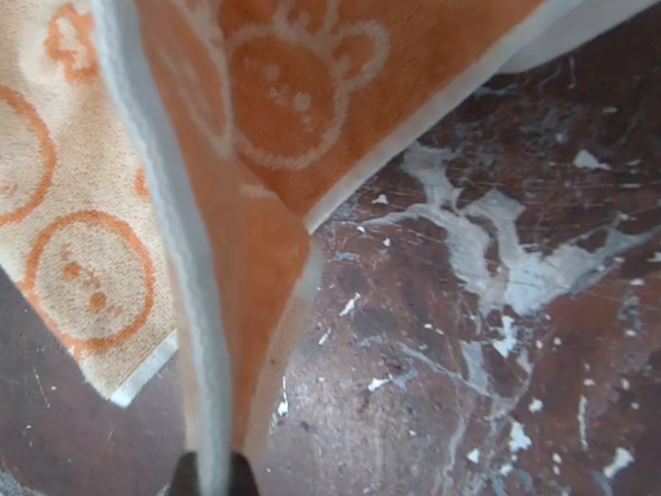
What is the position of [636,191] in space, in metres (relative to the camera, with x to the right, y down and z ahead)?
(0.088, -0.018, 0.184)

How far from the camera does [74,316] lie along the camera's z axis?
17.6cm

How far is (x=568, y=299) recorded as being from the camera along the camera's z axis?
0.633 ft

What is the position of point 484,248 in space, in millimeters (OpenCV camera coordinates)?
(48, -1, 191)

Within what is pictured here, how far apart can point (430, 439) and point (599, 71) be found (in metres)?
0.12

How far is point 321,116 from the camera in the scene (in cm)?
16.7

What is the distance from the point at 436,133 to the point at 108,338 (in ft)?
0.42

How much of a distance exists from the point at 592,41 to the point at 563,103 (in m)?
0.02

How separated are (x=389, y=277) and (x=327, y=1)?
8.9 cm

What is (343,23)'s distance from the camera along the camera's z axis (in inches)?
6.22

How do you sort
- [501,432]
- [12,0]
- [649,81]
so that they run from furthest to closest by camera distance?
[501,432] → [649,81] → [12,0]

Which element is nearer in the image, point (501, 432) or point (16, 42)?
point (16, 42)

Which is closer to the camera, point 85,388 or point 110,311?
point 110,311

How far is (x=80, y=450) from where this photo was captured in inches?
8.82

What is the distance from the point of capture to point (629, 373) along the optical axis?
19.6 centimetres

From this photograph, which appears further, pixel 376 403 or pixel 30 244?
pixel 376 403

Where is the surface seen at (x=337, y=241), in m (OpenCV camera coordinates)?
(0.001, -0.003, 0.195)

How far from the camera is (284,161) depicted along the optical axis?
0.17 m

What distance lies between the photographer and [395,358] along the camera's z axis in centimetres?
20.2

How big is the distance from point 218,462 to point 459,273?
0.13m

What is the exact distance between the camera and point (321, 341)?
20.3 cm

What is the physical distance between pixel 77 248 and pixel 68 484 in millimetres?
117

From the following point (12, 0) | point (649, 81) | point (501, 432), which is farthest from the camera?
point (501, 432)
